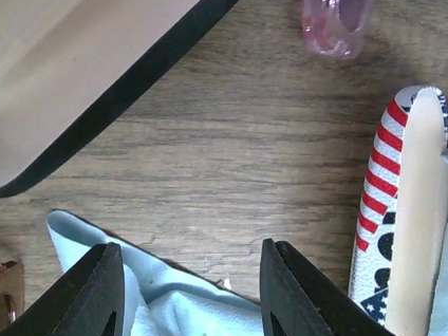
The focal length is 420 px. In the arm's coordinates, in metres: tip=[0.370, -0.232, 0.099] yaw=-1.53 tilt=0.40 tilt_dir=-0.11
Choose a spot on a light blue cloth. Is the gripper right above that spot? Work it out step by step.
Light blue cloth: at (182, 321)
Spot straight below the gripper: (179, 187)
Error right in the image ≈ 0.000 m
Error up in the image ≈ -0.058 m
Image right, in the arm's axes = (cos(yaw), sin(yaw)) = (cos(-1.53), sin(-1.53)) = (0.041, -0.999)
Image up, in the arm's axes = (-sin(yaw), cos(yaw)) = (0.999, 0.041)
Move = error right × image right + error up × image up = 0.000 × (0.041, -0.999) + (-0.058) × (0.999, 0.041) = (-0.058, -0.002) m
Goal = tip + move = (0.370, -0.232) + (-0.058, -0.002) = (0.312, -0.234) m
Length of the move = √((-0.058)² + (-0.002)²) = 0.058 m
Lined up (within 0.02 m)? 0.058 ≥ 0.02, so no
